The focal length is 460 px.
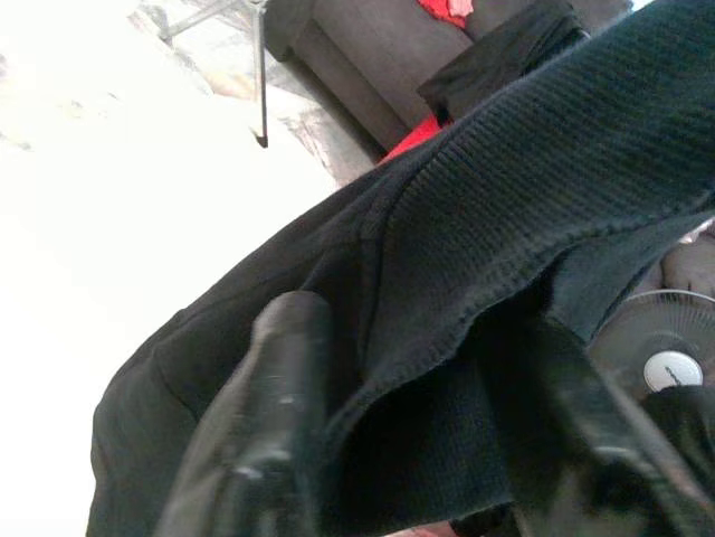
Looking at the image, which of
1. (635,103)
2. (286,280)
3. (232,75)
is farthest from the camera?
(232,75)

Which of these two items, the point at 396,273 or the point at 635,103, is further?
the point at 396,273

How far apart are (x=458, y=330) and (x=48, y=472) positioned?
70.7 centimetres

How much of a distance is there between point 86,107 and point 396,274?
108.8 centimetres

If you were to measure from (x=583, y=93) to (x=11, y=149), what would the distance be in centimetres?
99.5

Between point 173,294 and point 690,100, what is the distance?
0.868m

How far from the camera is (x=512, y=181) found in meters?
0.066

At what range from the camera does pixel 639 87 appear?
6.0cm

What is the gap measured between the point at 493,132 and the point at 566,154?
1.2 centimetres

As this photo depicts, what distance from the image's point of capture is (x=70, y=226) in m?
0.785

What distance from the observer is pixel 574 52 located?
0.065 metres

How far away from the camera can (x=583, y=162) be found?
62mm

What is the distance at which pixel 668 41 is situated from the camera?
0.059 metres

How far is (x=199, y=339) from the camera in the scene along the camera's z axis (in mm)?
144

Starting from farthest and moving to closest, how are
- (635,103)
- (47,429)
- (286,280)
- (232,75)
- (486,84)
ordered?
1. (232,75)
2. (486,84)
3. (47,429)
4. (286,280)
5. (635,103)

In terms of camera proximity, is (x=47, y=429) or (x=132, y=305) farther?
(x=132, y=305)

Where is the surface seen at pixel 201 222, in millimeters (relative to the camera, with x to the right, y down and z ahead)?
(-340, -99, 966)

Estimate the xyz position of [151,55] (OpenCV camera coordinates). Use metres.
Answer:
(-0.542, -0.550, 1.167)

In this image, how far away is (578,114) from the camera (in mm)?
63

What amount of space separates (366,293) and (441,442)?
3.7 cm

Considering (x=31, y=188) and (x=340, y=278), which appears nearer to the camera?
(x=340, y=278)

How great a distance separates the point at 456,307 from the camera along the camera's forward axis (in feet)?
0.230

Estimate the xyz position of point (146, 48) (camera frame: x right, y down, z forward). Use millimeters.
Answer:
(-556, -570, 1172)
